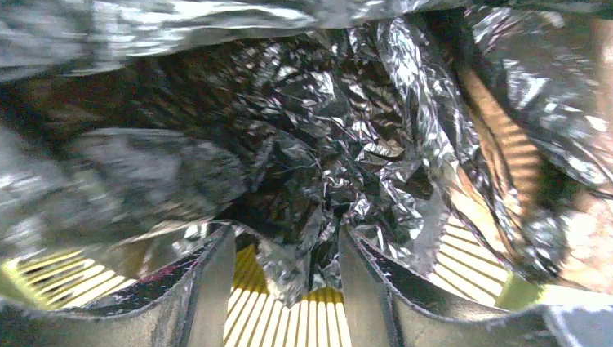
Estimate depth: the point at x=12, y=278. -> 6.5 in
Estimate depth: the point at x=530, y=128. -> 4.3 in
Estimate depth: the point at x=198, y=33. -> 3.9 in
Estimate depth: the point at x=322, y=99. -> 6.2 in
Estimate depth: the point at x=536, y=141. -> 4.3 in
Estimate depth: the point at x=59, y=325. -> 1.5 in
